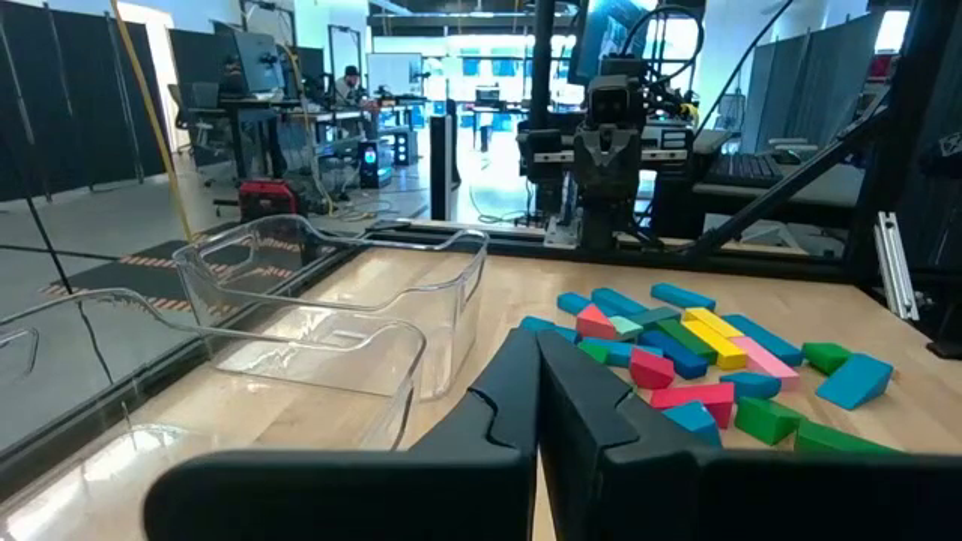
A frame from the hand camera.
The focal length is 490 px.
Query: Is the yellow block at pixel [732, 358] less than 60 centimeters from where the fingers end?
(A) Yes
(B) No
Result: (A) Yes
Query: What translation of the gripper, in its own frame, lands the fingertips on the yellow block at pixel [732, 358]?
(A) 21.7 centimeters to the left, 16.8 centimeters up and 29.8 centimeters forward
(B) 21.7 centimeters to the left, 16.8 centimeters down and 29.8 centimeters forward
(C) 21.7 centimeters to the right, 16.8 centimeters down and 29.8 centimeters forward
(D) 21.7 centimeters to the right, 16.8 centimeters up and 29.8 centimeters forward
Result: (C) 21.7 centimeters to the right, 16.8 centimeters down and 29.8 centimeters forward
